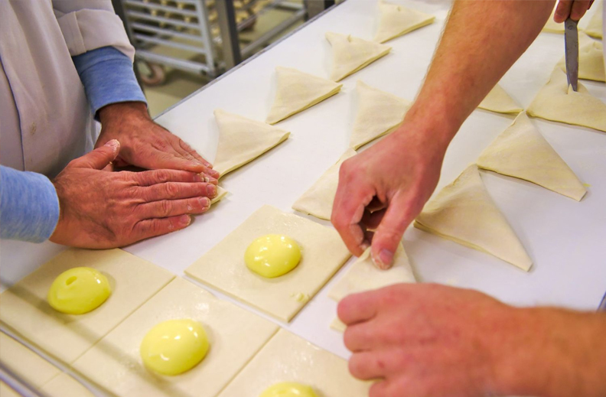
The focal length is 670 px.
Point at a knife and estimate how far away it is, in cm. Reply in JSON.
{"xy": [571, 52], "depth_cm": 88.0}
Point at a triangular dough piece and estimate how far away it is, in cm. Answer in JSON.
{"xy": [473, 219], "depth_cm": 70.2}
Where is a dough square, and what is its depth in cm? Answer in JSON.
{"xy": [277, 288], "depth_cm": 66.7}
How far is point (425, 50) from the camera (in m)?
1.050
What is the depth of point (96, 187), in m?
0.721
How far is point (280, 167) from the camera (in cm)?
83.0
